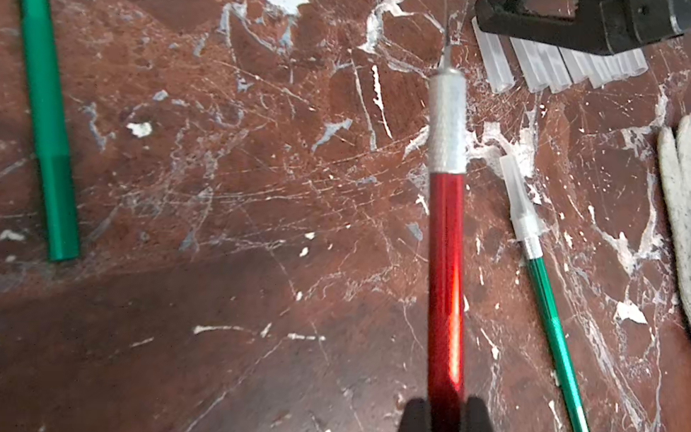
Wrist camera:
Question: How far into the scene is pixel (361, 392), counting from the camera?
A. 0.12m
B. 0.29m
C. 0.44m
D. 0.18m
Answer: D

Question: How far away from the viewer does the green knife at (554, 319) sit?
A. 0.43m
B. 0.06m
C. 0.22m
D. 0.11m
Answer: C

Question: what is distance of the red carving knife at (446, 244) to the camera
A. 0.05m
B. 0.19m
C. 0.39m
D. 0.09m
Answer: D

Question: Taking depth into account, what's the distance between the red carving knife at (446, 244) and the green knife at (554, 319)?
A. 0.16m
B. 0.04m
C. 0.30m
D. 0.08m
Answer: A

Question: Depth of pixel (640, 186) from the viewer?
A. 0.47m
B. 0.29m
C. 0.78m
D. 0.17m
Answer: B

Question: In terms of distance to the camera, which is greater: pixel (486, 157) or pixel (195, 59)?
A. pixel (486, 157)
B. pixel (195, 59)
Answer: A

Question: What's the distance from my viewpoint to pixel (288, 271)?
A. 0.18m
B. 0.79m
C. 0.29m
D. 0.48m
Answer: A

